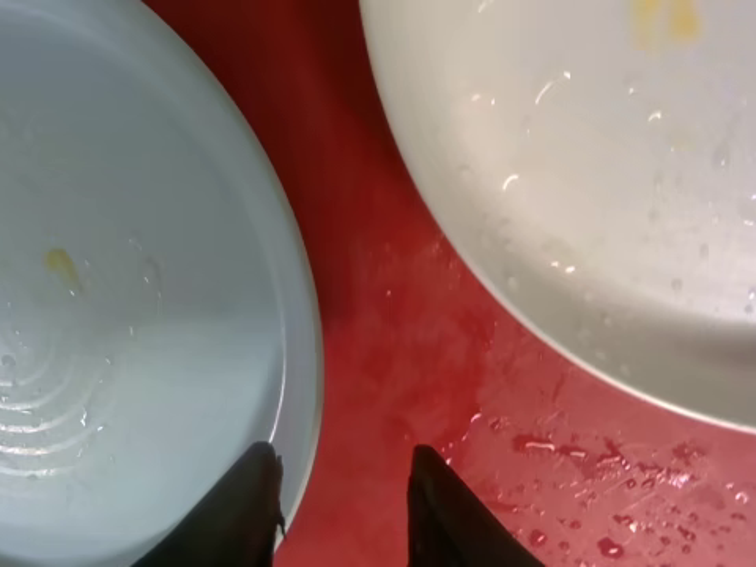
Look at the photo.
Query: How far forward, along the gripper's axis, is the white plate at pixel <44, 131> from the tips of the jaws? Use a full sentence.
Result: Along where the gripper points, the separation between its tips and the white plate at pixel <44, 131> is 5.3 centimetres.
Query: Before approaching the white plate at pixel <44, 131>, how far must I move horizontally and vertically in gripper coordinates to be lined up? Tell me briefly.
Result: It's 7.0 centimetres to the left and 5.3 centimetres up.
